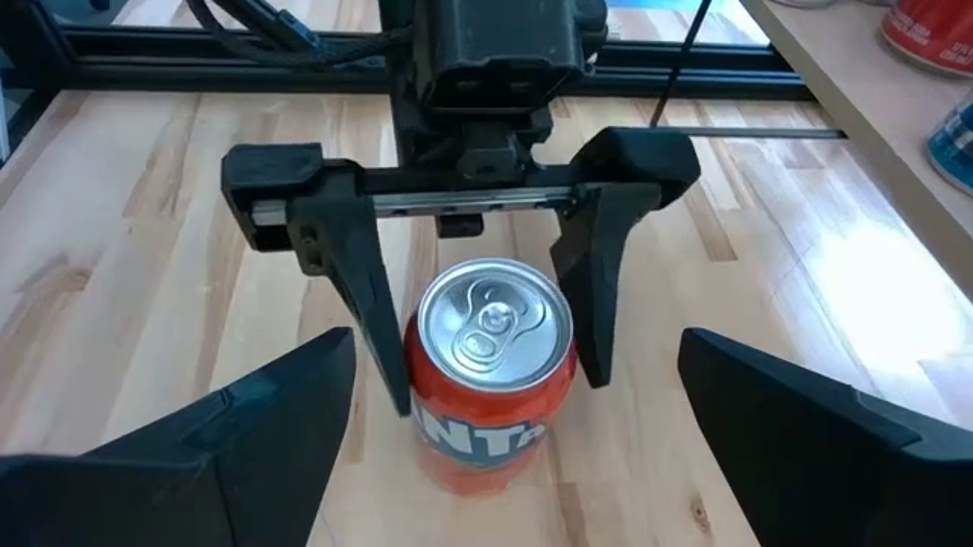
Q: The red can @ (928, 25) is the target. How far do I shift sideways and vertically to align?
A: right by 212 millimeters, up by 83 millimeters
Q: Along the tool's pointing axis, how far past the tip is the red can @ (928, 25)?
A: 177 millimeters
